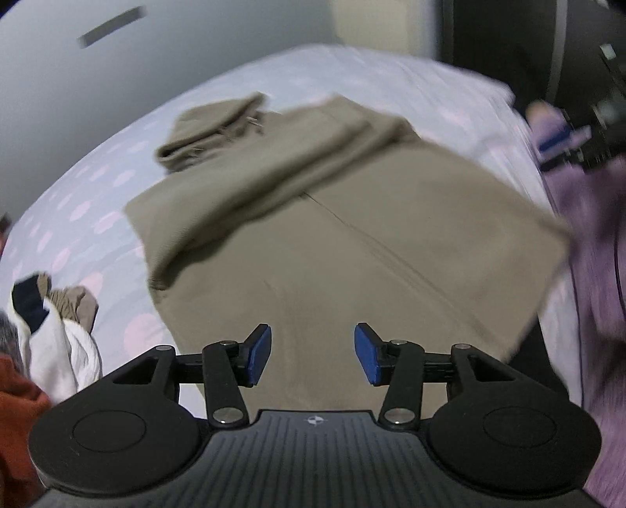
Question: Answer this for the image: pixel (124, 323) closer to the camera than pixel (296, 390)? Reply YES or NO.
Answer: NO

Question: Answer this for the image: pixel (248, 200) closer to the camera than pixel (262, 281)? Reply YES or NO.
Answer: NO

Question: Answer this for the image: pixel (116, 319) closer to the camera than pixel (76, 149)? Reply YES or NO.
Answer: YES

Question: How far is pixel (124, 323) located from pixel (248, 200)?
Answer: 26.4 cm

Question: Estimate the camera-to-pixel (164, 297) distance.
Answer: 36.8 cm

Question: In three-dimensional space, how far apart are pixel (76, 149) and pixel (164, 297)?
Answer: 184.6 cm

